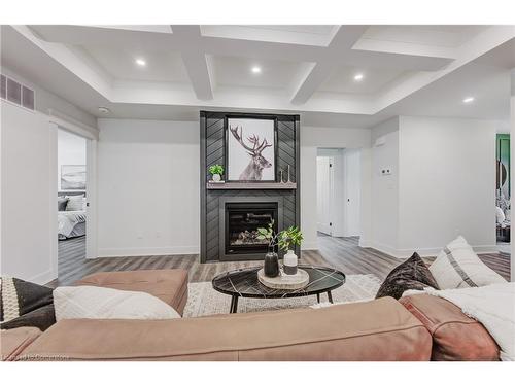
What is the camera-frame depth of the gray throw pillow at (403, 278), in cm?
117.9
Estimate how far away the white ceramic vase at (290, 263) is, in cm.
191.2
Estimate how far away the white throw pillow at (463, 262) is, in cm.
115.6
